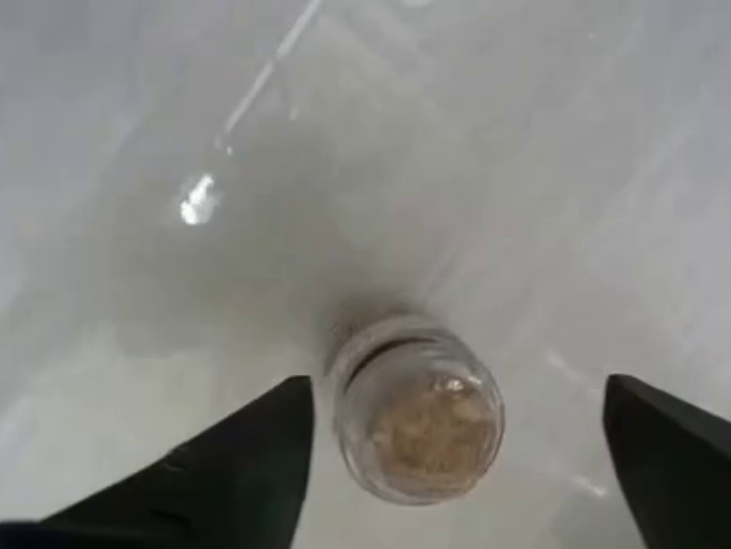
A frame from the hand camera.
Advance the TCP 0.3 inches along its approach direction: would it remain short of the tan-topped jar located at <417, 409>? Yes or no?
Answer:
yes
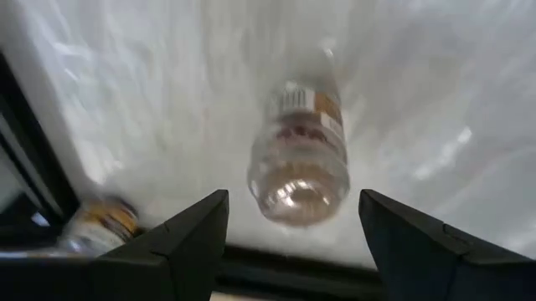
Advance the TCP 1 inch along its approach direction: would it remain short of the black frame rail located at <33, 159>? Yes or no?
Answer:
yes
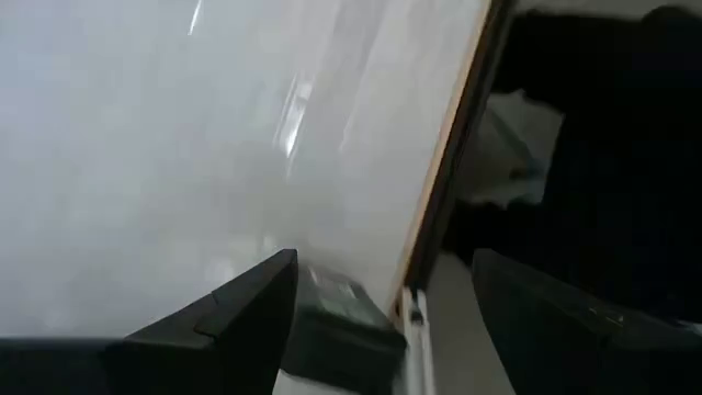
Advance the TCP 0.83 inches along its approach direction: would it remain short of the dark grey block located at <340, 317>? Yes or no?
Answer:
yes
